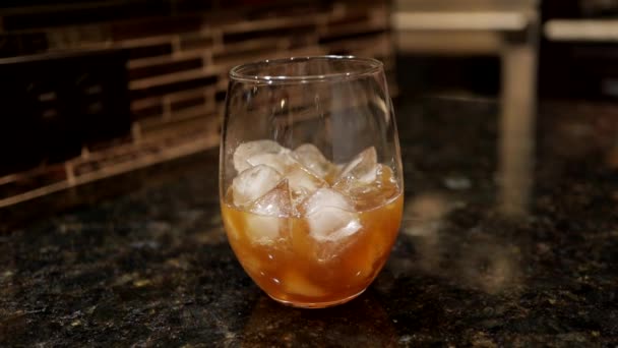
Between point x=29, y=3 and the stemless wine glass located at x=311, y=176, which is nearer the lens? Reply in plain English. Between the stemless wine glass located at x=311, y=176 and point x=29, y=3, the one more in the foreground is the stemless wine glass located at x=311, y=176.
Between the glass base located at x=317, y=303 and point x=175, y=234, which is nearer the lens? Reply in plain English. Between point x=175, y=234 and the glass base located at x=317, y=303, the one more in the foreground is the glass base located at x=317, y=303.
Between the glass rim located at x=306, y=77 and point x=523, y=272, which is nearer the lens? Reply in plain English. Between point x=523, y=272 and the glass rim located at x=306, y=77, the one more in the foreground is the glass rim located at x=306, y=77.
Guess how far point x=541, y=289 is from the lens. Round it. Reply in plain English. The distance from the camera to point x=541, y=289 is 50 cm.
